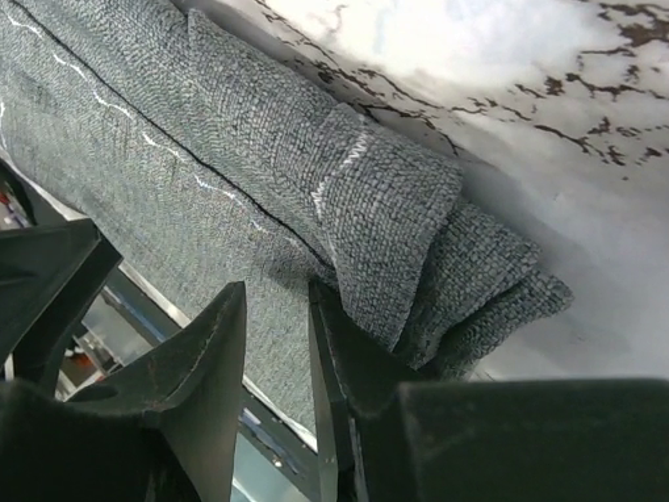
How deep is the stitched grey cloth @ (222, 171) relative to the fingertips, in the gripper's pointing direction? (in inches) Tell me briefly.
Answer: Around 0.9 in forward.
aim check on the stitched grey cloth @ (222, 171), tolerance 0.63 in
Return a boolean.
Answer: False
